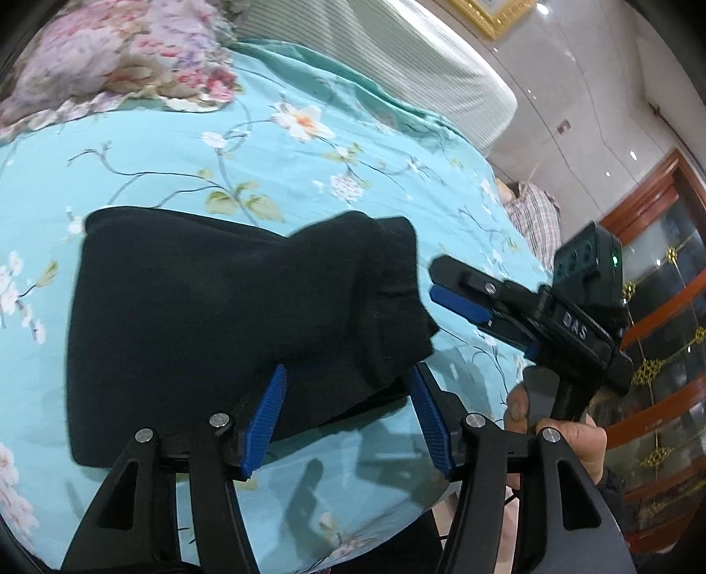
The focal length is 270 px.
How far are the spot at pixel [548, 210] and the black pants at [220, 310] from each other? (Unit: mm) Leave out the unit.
1732

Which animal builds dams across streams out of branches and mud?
The beaver

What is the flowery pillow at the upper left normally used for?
Resting your head on

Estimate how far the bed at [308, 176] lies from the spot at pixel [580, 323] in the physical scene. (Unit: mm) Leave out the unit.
316

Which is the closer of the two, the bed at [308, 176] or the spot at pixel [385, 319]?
spot at pixel [385, 319]

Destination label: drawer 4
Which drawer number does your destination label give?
The label gives drawer 4.

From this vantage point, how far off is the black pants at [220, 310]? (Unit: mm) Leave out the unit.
122

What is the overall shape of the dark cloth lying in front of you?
It is roughly rectangular, with one end bunched up and folded over.

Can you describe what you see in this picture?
A black piece of cloth lies partly folded on a light blue floral sheet, with black and blue gripper jaws in front and a hand holding another gripper at the right.

